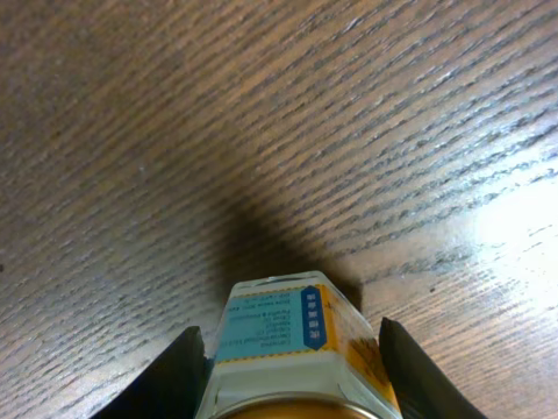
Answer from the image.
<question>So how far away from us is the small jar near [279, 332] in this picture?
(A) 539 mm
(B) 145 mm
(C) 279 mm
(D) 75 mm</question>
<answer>D</answer>
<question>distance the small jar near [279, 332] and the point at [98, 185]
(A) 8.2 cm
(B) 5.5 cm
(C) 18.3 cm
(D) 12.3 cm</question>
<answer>B</answer>
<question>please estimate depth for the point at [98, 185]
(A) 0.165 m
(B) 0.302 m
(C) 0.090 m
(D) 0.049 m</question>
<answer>C</answer>
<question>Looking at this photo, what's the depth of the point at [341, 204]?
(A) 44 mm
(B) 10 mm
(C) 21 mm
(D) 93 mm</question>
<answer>D</answer>
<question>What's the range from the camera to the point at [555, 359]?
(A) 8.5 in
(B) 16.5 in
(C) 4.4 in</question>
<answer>C</answer>
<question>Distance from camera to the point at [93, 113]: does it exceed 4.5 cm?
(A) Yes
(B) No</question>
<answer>A</answer>
